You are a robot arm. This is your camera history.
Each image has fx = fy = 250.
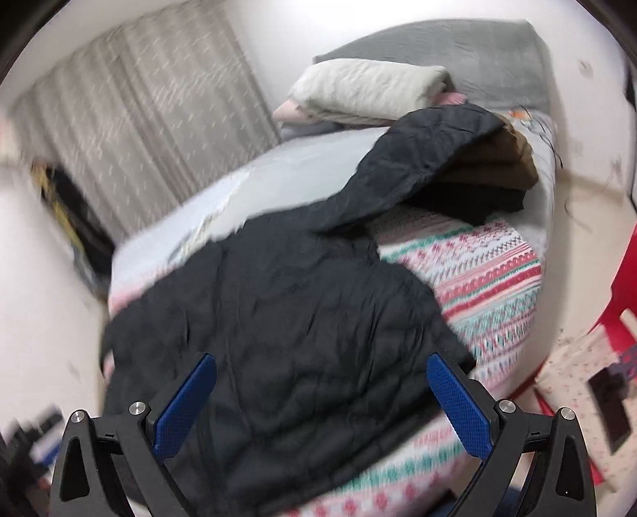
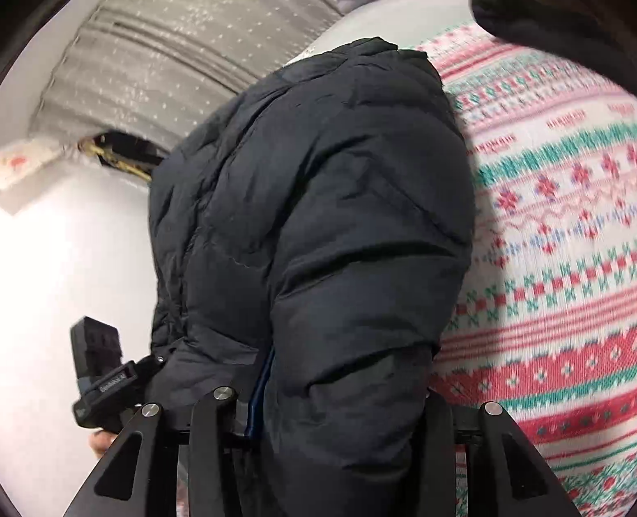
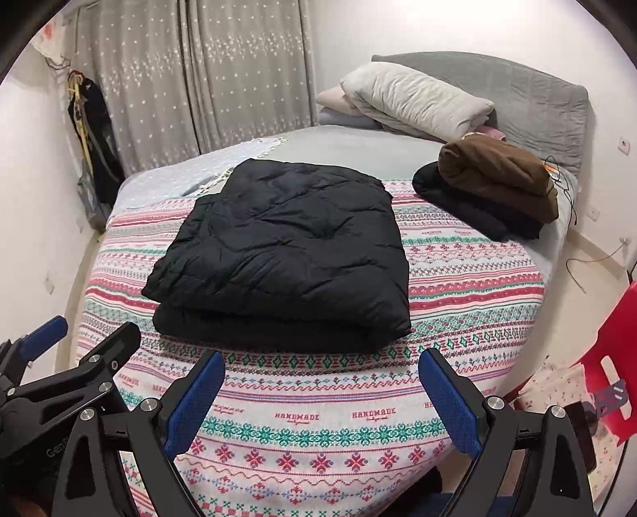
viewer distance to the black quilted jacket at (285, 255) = 0.276 metres
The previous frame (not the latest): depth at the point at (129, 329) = 1.305 metres
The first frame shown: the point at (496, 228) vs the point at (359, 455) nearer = the point at (359, 455)
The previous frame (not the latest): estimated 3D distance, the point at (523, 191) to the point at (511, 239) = 0.036 metres
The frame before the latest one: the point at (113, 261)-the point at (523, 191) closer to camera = the point at (523, 191)
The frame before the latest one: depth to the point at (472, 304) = 0.129 metres
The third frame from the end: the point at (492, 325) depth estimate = 0.255 metres
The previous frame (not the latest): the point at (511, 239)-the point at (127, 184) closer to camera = the point at (511, 239)
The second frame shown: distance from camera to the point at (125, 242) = 1.655 metres
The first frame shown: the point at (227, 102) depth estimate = 2.241 metres
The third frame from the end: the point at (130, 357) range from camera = 0.369 metres
